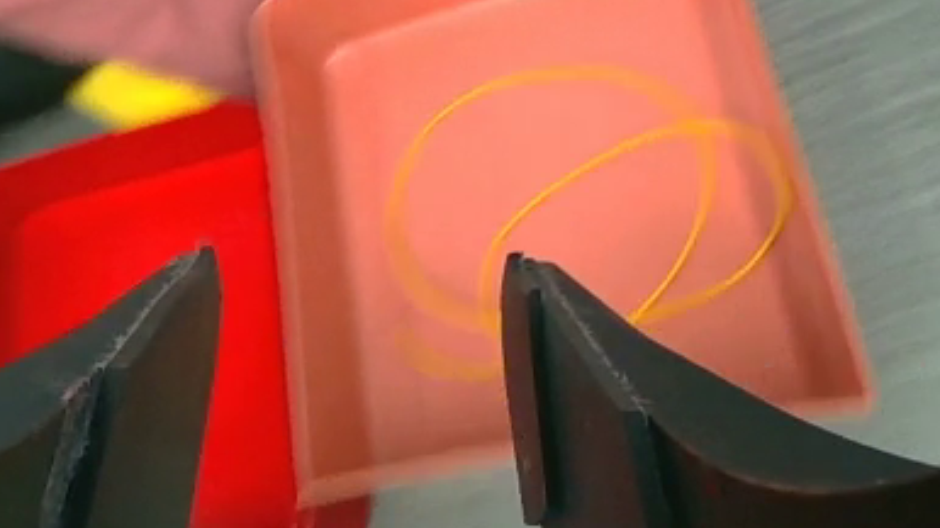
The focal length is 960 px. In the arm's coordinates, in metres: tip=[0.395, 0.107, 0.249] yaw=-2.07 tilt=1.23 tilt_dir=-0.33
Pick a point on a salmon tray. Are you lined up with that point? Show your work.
Salmon tray: pixel (546, 3)
Going straight down, the gripper lands at: (642, 402)
Error right in the image ≈ -0.026 m
Error up in the image ≈ 0.164 m
Image right, in the arm's axes = (cos(yaw), sin(yaw)) = (cos(-2.07), sin(-2.07)) = (-0.479, -0.878)
Image up, in the arm's axes = (-sin(yaw), cos(yaw)) = (0.878, -0.479)
Move = error right * image right + error up * image up = -0.026 * (-0.479, -0.878) + 0.164 * (0.878, -0.479) = (0.156, -0.056) m
Target = tip + move = (0.395, 0.107) + (0.156, -0.056) = (0.551, 0.051) m
Distance to move = sqrt(0.156^2 + (-0.056)^2) = 0.166 m
Lined up (within 0.02 m)? 0.166 >= 0.02, so no
